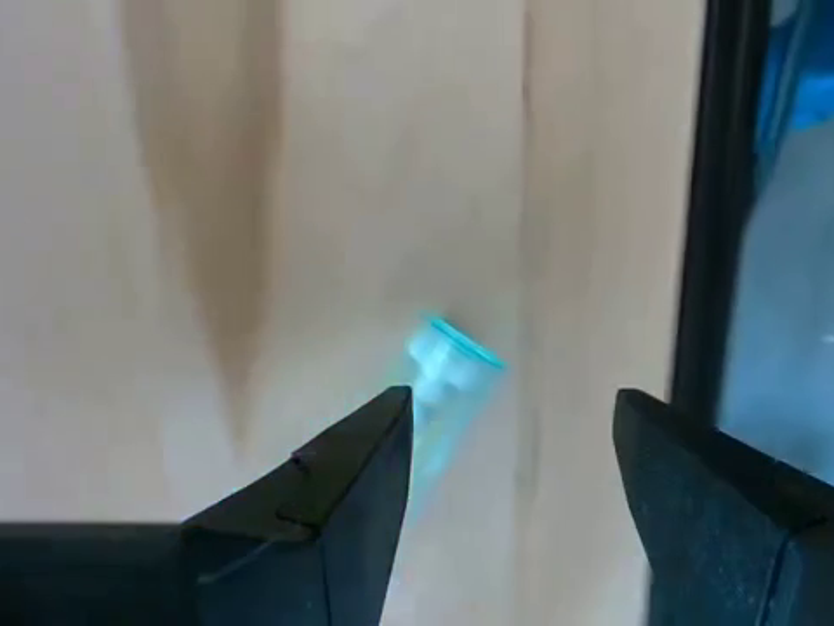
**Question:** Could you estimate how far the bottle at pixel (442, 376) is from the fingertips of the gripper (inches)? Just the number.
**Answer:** 1.5

